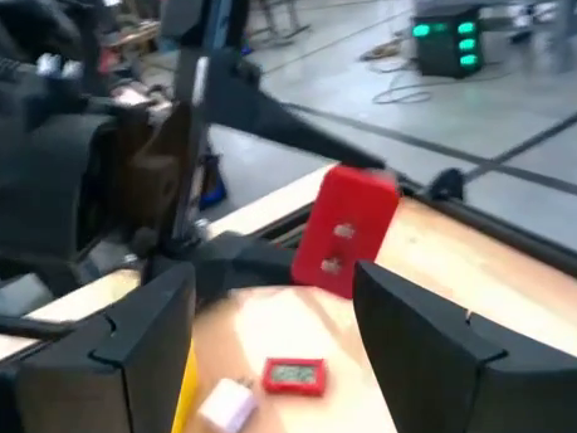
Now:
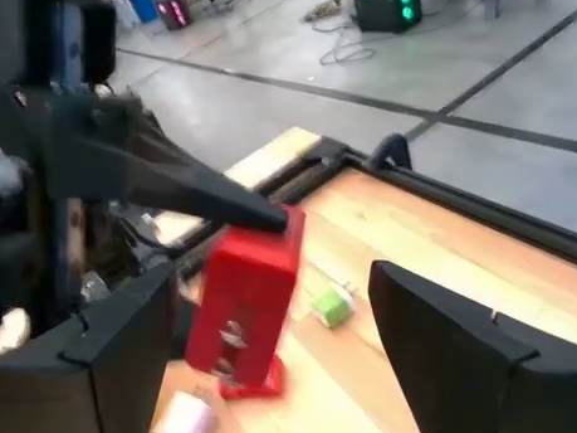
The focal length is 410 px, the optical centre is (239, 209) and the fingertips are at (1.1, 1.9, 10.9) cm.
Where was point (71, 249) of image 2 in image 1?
[193, 186]
